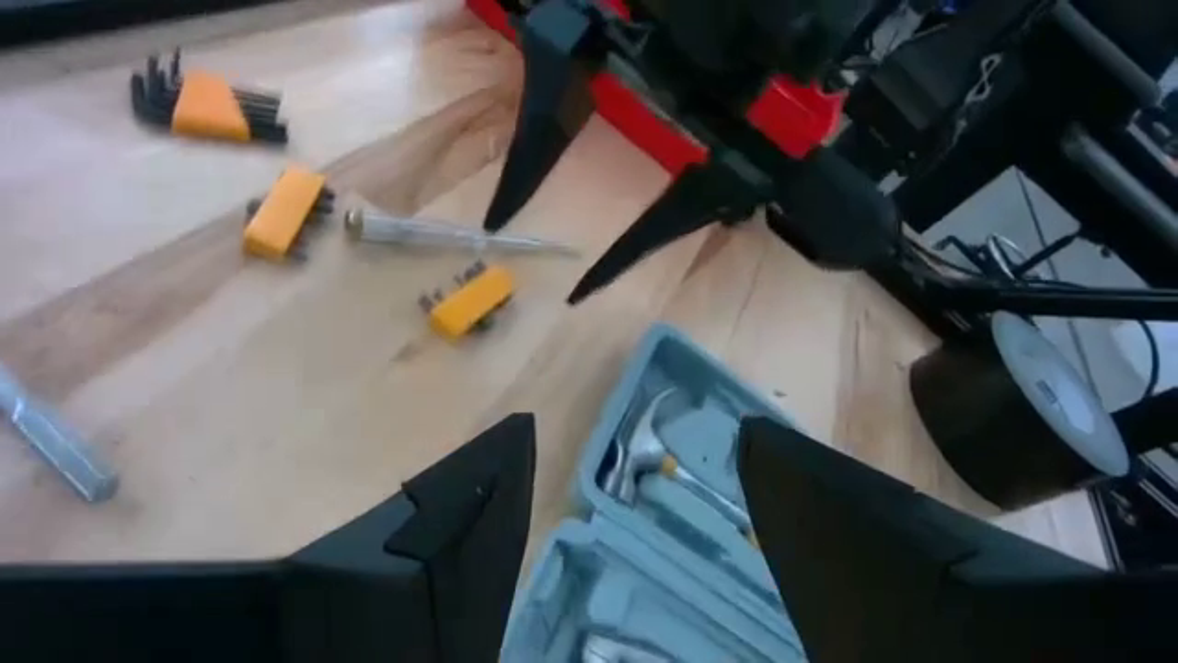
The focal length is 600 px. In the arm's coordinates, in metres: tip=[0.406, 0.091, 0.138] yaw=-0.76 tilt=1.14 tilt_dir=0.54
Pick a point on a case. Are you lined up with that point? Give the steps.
Case: at (652, 579)
Going straight down, the gripper lands at: (409, 629)
Error right in the image ≈ 0.086 m
Error up in the image ≈ 0.026 m
Image right, in the arm's axes = (cos(yaw), sin(yaw)) = (cos(-0.76), sin(-0.76)) = (0.725, -0.689)
Image up, in the arm's axes = (-sin(yaw), cos(yaw)) = (0.689, 0.725)
Move = error right · image right + error up · image up = 0.086 · (0.725, -0.689) + 0.026 · (0.689, 0.725) = (0.080, -0.040) m
New position = tip + move = (0.406, 0.091) + (0.080, -0.040) = (0.486, 0.051) m
Length of the move = √(0.080² + (-0.040)²) = 0.089 m
Lined up (within 0.02 m)? 0.089 ≥ 0.02, so no
